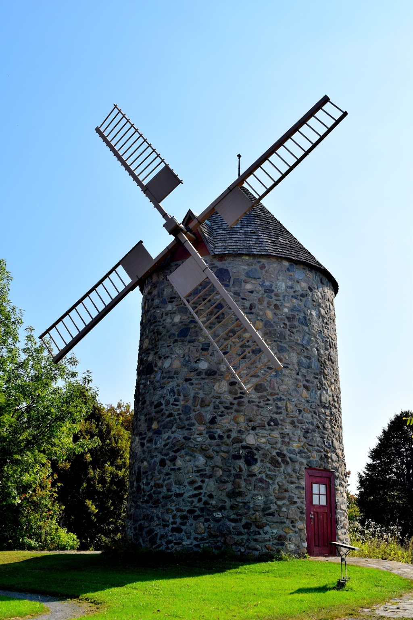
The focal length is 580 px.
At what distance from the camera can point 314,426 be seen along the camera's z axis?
13289 millimetres

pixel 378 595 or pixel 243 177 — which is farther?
pixel 243 177

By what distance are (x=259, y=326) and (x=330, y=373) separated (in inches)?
95.1

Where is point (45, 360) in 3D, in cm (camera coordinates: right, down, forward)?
(-436, 137, 1579)

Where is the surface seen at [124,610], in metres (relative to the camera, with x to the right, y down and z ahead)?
(-1.12, 4.07, 7.89)

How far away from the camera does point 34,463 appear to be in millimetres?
14391

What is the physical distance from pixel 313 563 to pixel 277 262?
6.61 m

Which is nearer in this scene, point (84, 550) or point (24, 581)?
point (24, 581)

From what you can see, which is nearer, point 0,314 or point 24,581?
point 24,581

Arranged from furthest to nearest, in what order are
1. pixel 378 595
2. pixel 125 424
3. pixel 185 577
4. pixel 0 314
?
pixel 125 424 → pixel 0 314 → pixel 185 577 → pixel 378 595

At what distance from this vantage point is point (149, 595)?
28.5 feet

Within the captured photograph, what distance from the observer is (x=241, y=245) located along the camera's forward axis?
45.8 feet

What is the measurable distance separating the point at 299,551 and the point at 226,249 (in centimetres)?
685

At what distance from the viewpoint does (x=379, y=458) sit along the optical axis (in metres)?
24.8

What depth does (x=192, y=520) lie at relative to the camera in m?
12.3

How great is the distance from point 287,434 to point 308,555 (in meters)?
2.56

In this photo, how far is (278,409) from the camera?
42.2ft

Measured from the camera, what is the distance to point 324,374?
45.9 feet

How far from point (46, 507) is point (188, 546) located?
21.6 feet

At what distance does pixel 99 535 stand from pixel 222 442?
1342 centimetres

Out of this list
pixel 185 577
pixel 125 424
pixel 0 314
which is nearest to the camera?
pixel 185 577

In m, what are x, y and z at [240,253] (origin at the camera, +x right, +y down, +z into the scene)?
(0.82, -1.33, 13.77)

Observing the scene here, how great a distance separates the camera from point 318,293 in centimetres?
1458
